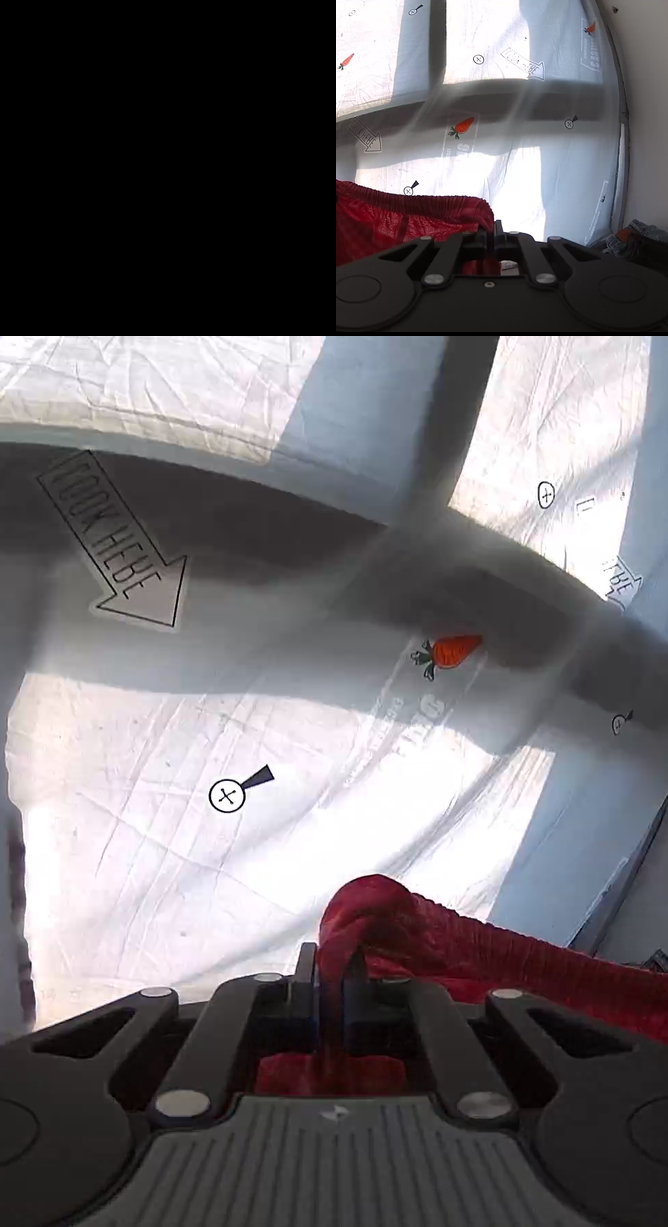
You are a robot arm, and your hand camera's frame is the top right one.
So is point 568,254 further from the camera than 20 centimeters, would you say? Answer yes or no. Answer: no
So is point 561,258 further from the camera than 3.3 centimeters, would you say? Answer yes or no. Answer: yes
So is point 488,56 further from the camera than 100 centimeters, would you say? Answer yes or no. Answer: no
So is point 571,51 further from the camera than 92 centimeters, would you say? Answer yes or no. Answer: no
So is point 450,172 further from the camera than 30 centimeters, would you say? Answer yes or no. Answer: yes
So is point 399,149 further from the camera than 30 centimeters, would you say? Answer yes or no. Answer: yes
